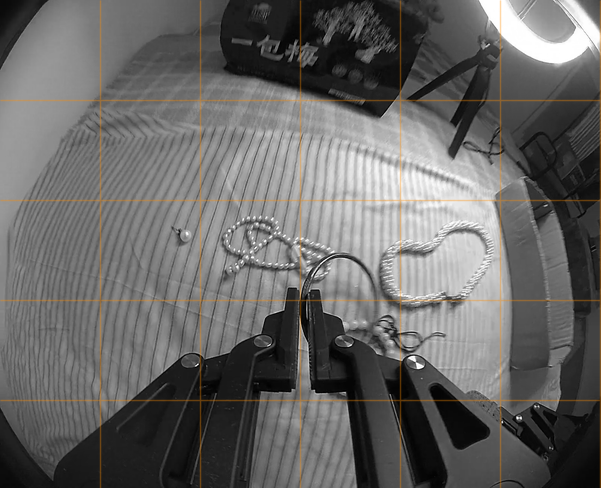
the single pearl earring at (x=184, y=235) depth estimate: 149 mm
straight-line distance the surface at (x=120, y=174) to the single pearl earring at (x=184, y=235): 96 mm
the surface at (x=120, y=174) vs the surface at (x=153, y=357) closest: the surface at (x=153, y=357)
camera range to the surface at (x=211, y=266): 149 mm
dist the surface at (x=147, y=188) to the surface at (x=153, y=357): 130 mm
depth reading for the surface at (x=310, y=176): 194 mm
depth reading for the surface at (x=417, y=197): 214 mm
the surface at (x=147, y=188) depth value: 156 mm
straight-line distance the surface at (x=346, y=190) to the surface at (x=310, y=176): 33 mm
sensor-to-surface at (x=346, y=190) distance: 196 mm
